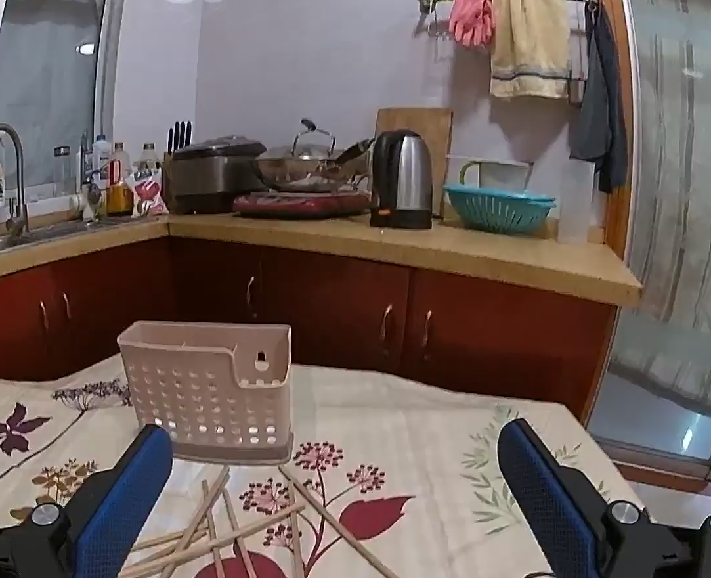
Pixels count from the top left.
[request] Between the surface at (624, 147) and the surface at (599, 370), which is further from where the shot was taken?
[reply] surface at (624, 147)
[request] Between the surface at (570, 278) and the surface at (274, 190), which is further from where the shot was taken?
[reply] surface at (274, 190)
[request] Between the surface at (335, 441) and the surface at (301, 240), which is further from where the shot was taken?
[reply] surface at (301, 240)
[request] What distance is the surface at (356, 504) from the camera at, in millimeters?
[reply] 365
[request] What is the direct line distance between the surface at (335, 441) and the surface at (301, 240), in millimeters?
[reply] 469
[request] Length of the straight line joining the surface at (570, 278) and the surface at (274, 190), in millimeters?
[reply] 822
